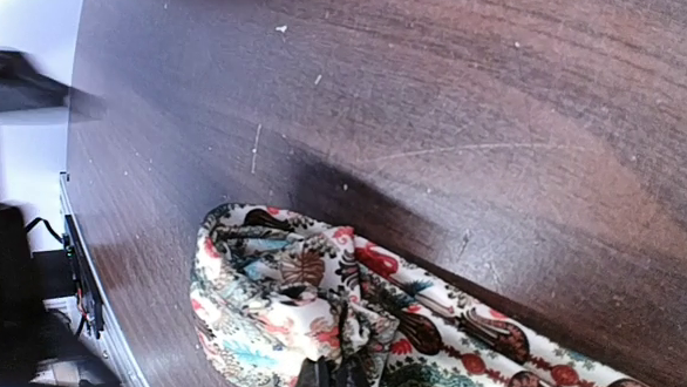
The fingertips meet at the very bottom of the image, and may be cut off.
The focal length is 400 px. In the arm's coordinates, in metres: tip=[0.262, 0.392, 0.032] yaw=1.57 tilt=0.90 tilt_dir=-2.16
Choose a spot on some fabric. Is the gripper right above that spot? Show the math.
Fabric: pixel (291, 289)
Where the gripper would land: (379, 352)
Error right in the image ≈ -0.003 m
Error up in the image ≈ 0.025 m
Image right, in the arm's axes = (cos(yaw), sin(yaw)) = (cos(1.57), sin(1.57)) = (0.001, 1.000)
Image up, in the arm's axes = (-sin(yaw), cos(yaw)) = (-1.000, 0.001)
Move = error right × image right + error up × image up = -0.003 × (0.001, 1.000) + 0.025 × (-1.000, 0.001) = (-0.025, -0.003) m
New position = tip + move = (0.262, 0.392) + (-0.025, -0.003) = (0.237, 0.389) m
Distance to move = √((-0.025)² + (-0.003)²) = 0.025 m
Lined up (within 0.02 m)? 0.025 ≥ 0.02, so no
